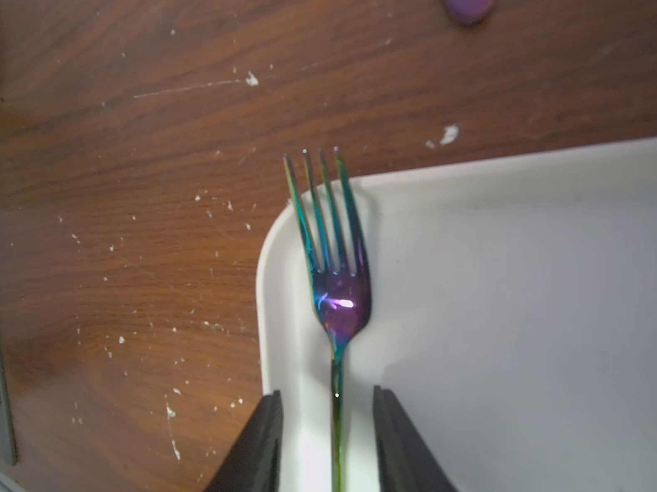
Which sideways move, left or right, lines the gripper up with the white tray at (512, 300)?
Answer: Right.
Would the iridescent fork at (338, 295) remain out of reach after the fingertips travel 1.8 centimetres straight toward it? (yes/no)
Answer: Yes.
In which vertical direction, as seen in the image, should the gripper move to get closer to the white tray at (512, 300)?
Answer: Up.
